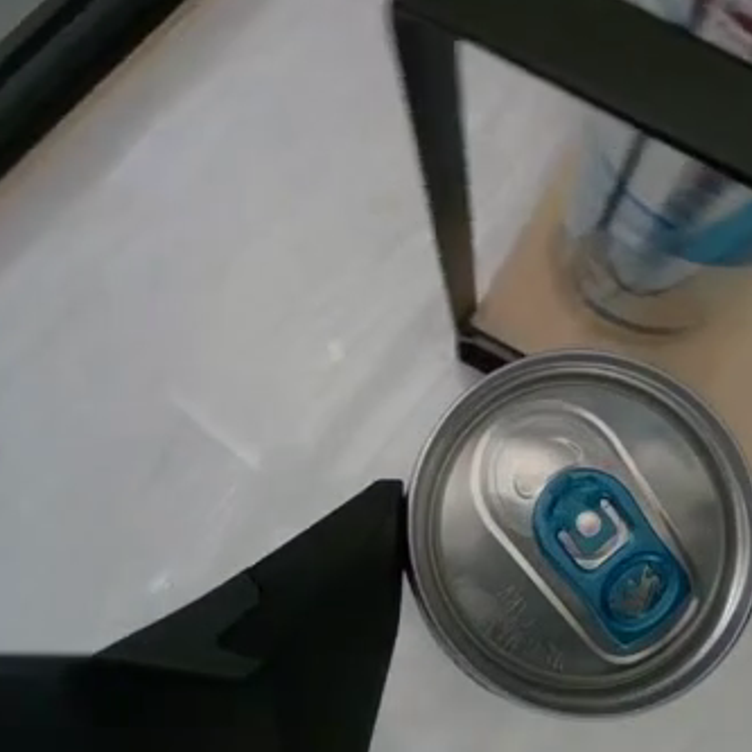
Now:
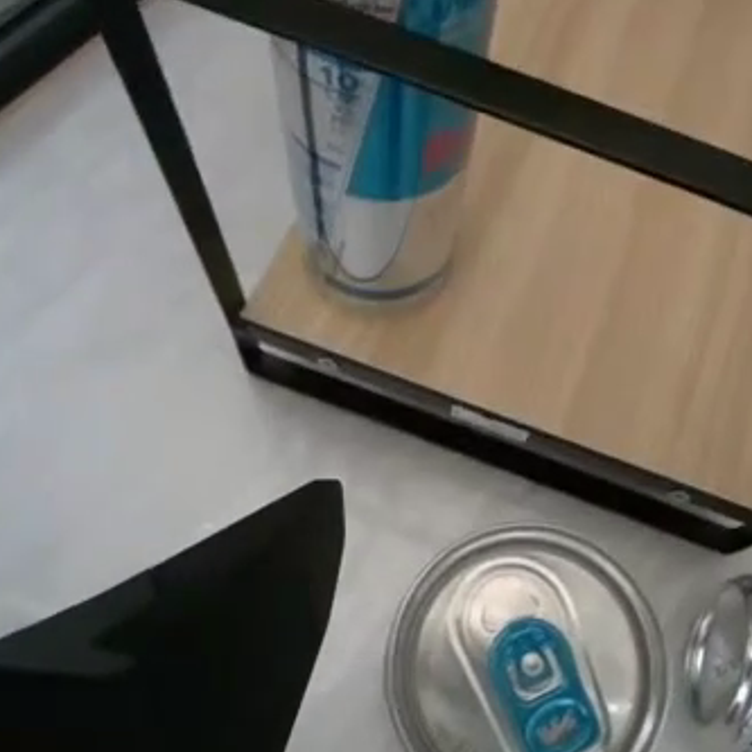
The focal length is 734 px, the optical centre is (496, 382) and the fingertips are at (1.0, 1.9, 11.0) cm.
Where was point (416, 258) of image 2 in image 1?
[680, 308]
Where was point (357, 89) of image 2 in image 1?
[726, 189]
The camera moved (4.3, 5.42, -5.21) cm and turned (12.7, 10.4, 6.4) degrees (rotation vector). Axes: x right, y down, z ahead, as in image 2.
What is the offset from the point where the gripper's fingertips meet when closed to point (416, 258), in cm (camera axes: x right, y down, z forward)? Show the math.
In image 1: (680, 308)
Lens distortion: small
With the camera's turn undone = (680, 308) rotated by (-12.7, -10.4, -6.4) degrees = (543, 459)
Shift in y = 459 − 258 = 201 px
Pixels from centre = 459 − 382 = 77 px
Depth = (focal length × move down − pixels from centre × move ahead) ÷ shift = (734 × 5.42 − 77 × (-5.21)) ÷ 201 = (3978.28 − (-401.17)) ÷ 201 = 4379.45 ÷ 201 = 21.8 cm
Right of the camera = (x − centre x) × depth ÷ focal length = (416 − 496) × 21.8 ÷ 734 = -2.4 cm
Down from the camera = (y − centre y) × depth ÷ focal length = (258 − 382) × 21.8 ÷ 734 = -3.7 cm
Offset = (right, down, depth) − fingertips = (-2.4, -3.7, 21.8) − (1.0, 1.9, 11.0) = (-3.4, -5.6, 10.8) cm
Between the fingers? no
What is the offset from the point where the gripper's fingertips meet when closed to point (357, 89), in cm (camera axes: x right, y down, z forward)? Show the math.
In image 1: (726, 189)
Lens distortion: small
With the camera's turn undone = (726, 189) rotated by (-12.7, -10.4, -6.4) degrees = (568, 344)
Shift in y = 344 − 89 = 255 px
Pixels from centre = 344 − 382 = -38 px
Depth = (focal length × move down − pixels from centre × move ahead) ÷ shift = (734 × 5.42 − (-38) × (-5.21)) ÷ 255 = (3978.28 − 197.98) ÷ 255 = 3780.3 ÷ 255 = 14.8 cm
Right of the camera = (x − centre x) × depth ÷ focal length = (357 − 496) × 14.8 ÷ 734 = -2.8 cm
Down from the camera = (y − centre y) × depth ÷ focal length = (89 − 382) × 14.8 ÷ 734 = -5.9 cm
Offset = (right, down, depth) − fingertips = (-2.8, -5.9, 14.8) − (1.0, 1.9, 11.0) = (-3.8, -7.8, 3.8) cm
Between the fingers? no
